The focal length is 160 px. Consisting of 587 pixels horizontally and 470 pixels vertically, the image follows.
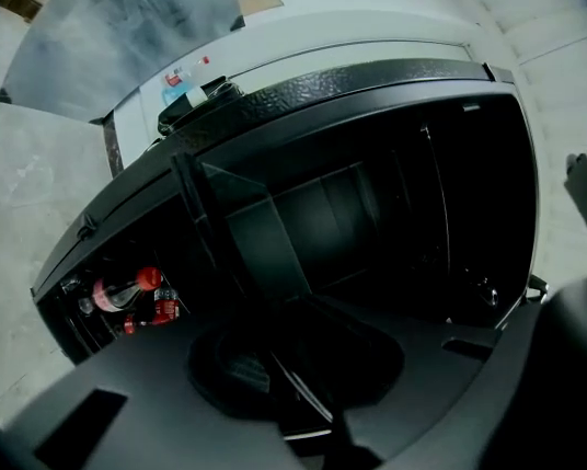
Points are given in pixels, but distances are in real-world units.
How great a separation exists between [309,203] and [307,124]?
29.8 cm

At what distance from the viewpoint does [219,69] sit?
50.2 centimetres

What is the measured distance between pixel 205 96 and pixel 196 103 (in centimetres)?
3.8

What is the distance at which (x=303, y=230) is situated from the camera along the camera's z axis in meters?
0.396

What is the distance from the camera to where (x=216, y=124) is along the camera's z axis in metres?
0.074

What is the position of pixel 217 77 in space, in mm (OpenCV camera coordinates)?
(-365, -754, 538)

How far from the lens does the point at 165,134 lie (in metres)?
0.394

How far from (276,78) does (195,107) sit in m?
0.468

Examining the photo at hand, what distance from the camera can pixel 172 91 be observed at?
43.7cm

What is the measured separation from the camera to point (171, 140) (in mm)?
75

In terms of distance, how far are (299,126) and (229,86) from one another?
0.541 m

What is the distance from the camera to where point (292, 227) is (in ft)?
1.290

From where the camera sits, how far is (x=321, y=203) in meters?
0.379

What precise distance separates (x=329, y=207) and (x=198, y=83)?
841mm

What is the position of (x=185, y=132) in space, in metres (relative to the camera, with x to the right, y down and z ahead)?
(-0.063, -0.059, 0.074)

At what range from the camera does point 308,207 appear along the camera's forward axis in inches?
14.98

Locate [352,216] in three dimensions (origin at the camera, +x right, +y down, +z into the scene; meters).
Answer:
(0.141, -0.043, 0.385)

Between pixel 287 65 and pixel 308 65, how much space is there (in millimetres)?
106
